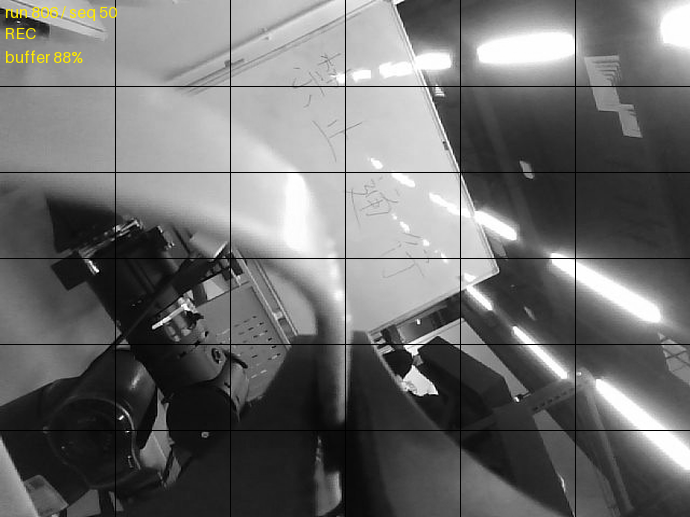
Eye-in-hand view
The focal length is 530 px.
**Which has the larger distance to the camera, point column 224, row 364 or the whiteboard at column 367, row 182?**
whiteboard at column 367, row 182

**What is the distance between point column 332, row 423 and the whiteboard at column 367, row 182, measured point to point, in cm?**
197.2

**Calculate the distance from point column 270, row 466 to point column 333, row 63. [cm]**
201.1

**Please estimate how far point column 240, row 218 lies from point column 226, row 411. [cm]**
38.1

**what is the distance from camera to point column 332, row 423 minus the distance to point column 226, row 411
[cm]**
-31.7

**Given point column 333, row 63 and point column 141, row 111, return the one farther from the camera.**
point column 333, row 63

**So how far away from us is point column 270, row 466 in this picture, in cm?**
6.8

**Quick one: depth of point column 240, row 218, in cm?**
7.0

